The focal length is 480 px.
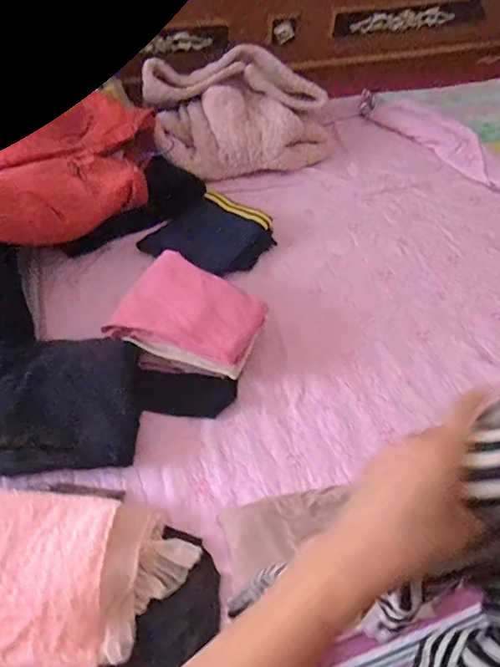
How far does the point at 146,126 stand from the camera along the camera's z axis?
1.374m

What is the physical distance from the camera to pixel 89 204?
1.195m

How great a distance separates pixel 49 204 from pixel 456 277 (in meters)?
0.986

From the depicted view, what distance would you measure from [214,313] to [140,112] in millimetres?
738

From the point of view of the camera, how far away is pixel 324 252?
4.173 ft

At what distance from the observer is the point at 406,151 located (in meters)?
1.546

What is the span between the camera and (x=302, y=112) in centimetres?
153.3

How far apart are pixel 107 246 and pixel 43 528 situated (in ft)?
2.378

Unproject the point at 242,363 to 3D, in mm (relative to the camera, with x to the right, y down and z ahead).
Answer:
(-14, 60, 977)

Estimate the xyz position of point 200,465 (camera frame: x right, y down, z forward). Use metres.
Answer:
(-0.093, 0.245, 0.902)

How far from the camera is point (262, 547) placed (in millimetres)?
792

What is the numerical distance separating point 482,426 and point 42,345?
883 millimetres

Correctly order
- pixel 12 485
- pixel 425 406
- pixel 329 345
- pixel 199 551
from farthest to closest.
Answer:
pixel 329 345, pixel 425 406, pixel 12 485, pixel 199 551

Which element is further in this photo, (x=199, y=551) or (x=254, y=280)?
(x=254, y=280)

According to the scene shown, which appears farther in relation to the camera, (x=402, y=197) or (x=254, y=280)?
(x=402, y=197)

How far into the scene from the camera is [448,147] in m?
1.521

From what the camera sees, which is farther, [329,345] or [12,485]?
[329,345]

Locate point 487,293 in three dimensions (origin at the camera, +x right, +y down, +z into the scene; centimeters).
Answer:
(56.1, -9.4, 114.8)

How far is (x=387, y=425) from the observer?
95.2cm

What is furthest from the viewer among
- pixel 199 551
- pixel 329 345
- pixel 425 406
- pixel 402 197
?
pixel 402 197

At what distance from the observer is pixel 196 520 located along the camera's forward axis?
84.1 cm

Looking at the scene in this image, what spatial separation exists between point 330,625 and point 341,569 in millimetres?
28

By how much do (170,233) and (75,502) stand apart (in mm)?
757
